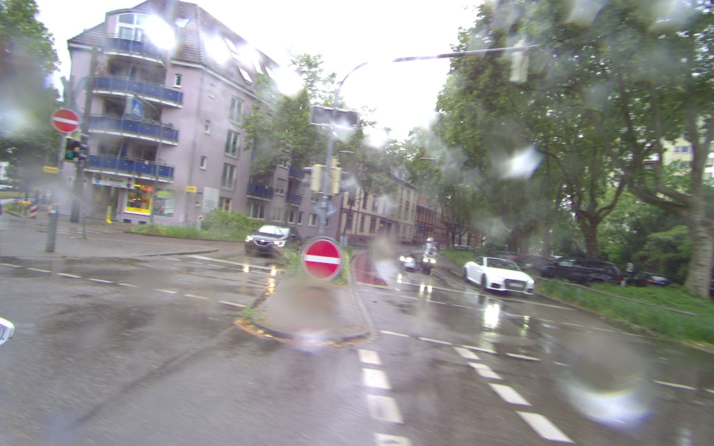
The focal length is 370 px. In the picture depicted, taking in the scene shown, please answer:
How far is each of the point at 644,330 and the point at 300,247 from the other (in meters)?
9.93

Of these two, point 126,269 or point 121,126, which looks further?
point 121,126

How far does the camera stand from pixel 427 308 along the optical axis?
8.95m

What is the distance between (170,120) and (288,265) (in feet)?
88.1

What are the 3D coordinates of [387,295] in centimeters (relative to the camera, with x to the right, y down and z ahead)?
(44, 92, 559)

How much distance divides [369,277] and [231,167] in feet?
103

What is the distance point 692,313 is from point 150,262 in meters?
15.7

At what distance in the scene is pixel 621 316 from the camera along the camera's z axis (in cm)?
1115

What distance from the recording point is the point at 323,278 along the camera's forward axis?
567cm

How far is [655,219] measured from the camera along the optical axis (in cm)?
4618

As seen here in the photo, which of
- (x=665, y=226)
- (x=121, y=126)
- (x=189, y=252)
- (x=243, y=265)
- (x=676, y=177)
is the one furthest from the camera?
(x=676, y=177)

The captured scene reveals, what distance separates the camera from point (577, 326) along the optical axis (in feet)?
30.5

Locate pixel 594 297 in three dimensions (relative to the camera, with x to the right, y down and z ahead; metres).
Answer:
(8.23, 2.16, 12.82)

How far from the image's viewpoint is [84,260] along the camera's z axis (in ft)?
32.4

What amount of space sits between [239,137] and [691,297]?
30848 millimetres

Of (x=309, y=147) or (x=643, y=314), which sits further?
(x=309, y=147)

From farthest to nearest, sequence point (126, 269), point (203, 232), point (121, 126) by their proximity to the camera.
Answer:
point (203, 232) > point (121, 126) > point (126, 269)

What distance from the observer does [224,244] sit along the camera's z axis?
2004cm

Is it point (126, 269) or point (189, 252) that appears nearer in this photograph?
point (126, 269)

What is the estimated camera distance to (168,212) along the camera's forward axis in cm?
2760

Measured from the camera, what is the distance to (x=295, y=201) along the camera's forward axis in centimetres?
3881

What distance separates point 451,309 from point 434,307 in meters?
0.45

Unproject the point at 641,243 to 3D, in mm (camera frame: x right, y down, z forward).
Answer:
(37285, 1403, 48413)
